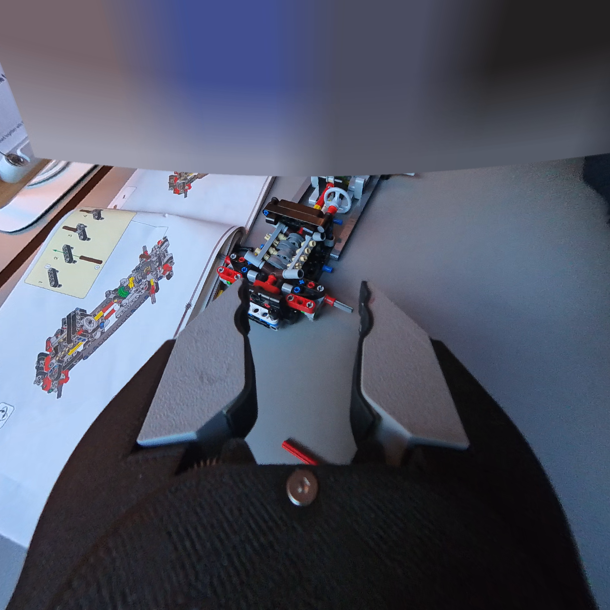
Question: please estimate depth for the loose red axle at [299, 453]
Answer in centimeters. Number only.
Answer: 16.5

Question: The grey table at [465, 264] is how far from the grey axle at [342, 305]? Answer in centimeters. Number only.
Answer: 11.4

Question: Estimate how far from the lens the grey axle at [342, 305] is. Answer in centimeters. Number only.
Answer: 19.9

